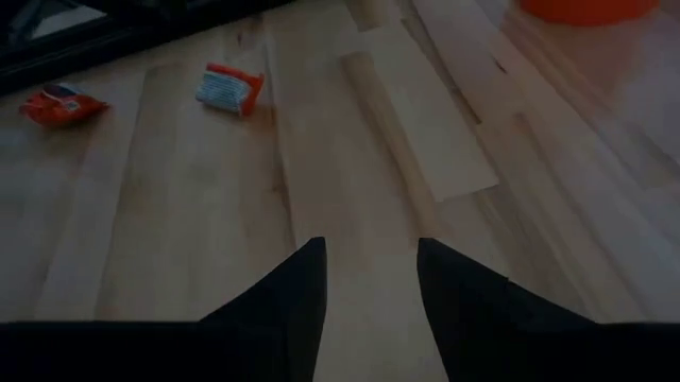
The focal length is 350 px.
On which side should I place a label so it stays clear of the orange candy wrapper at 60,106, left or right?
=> right
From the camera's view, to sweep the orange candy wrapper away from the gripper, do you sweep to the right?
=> no
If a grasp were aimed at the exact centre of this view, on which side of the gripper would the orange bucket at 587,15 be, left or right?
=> right
